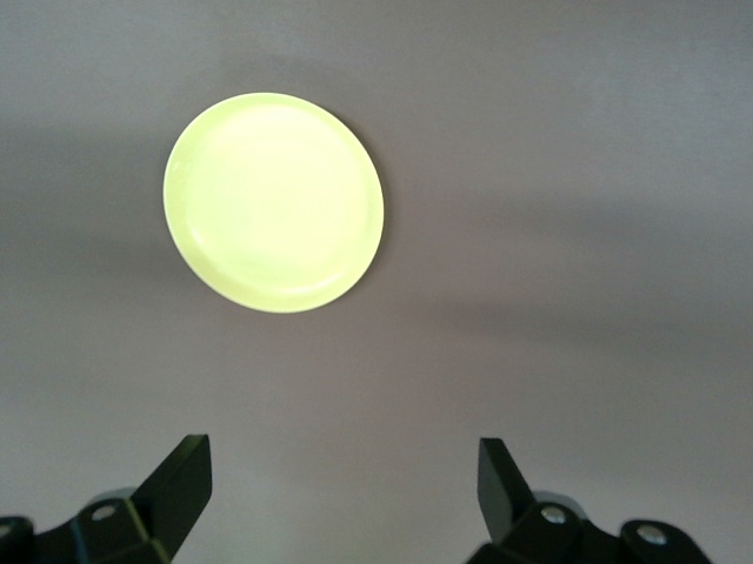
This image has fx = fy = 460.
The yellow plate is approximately 0.19 m in width.
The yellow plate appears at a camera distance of 0.39 m.
